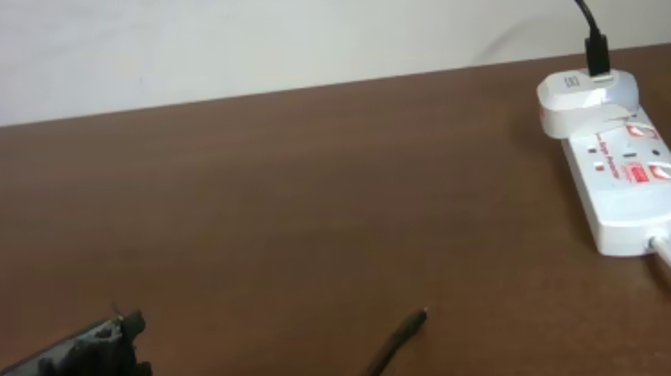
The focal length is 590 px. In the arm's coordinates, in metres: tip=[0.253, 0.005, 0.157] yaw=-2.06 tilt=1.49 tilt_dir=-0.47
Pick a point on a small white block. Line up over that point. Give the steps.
Small white block: at (580, 96)
Where the gripper would land: below the picture
Error right in the picture: about 0.094 m
Error up in the picture: about 0.315 m
Picture right, in the arm's axes = (cos(yaw), sin(yaw)) = (cos(-2.06), sin(-2.06)) = (-0.470, -0.883)
Picture up, in the arm's axes = (-sin(yaw), cos(yaw)) = (0.883, -0.470)
Move = error right * picture right + error up * picture up = 0.094 * (-0.470, -0.883) + 0.315 * (0.883, -0.470) = (0.234, -0.231) m
Goal = tip + move = (0.253, 0.005) + (0.234, -0.231) = (0.487, -0.226) m
Distance to move = sqrt(0.234^2 + (-0.231)^2) = 0.329 m
Lined up before the move (within 0.02 m)? 0.329 >= 0.02, so no
